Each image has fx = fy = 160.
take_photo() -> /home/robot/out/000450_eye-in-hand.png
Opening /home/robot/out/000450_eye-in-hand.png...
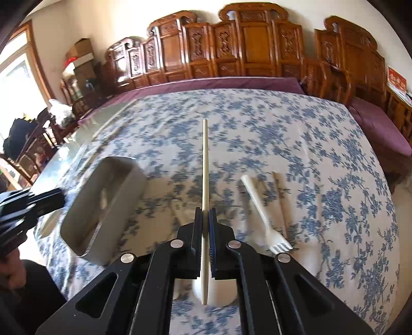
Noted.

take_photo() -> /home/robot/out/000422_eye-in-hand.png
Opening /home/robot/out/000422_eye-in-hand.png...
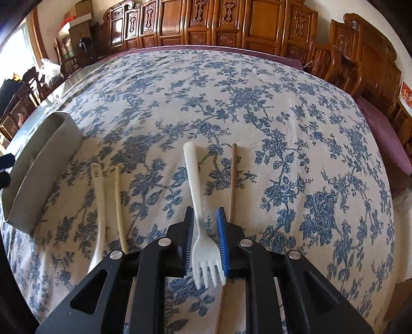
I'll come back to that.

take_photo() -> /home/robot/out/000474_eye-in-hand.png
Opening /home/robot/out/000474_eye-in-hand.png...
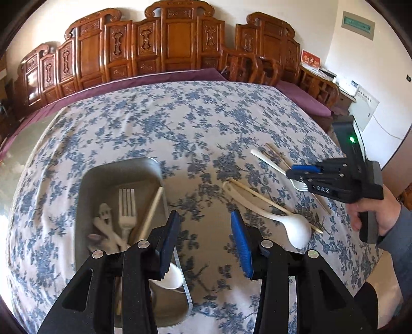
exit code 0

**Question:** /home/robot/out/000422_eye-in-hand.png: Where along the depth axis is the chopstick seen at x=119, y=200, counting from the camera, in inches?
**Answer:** 5.8 inches

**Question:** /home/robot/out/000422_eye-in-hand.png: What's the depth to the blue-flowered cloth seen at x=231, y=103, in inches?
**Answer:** 9.1 inches

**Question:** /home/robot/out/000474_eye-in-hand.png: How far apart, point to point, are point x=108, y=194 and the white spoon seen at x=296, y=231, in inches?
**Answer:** 11.7 inches

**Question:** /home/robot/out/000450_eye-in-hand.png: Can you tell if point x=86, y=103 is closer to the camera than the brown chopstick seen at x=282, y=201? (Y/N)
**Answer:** N

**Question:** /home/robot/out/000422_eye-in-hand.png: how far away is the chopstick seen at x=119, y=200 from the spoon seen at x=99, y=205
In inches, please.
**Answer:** 1.1 inches

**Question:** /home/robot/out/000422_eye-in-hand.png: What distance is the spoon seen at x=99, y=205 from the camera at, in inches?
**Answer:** 5.7 inches

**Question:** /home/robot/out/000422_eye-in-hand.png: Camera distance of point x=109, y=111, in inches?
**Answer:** 9.6 inches

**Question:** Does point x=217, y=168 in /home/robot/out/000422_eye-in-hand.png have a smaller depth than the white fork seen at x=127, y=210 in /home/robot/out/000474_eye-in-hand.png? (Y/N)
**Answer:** Y

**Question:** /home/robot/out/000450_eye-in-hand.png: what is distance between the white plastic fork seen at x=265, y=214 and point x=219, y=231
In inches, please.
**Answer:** 6.0 inches

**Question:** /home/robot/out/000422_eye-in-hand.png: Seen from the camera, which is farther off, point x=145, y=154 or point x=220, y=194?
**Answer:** Point x=145, y=154

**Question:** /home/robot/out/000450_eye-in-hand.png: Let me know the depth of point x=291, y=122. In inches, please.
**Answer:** 14.1 inches

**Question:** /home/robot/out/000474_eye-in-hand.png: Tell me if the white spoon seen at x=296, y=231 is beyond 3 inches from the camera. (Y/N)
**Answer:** Y

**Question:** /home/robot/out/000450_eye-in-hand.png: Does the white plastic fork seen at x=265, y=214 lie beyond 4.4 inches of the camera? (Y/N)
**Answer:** Y

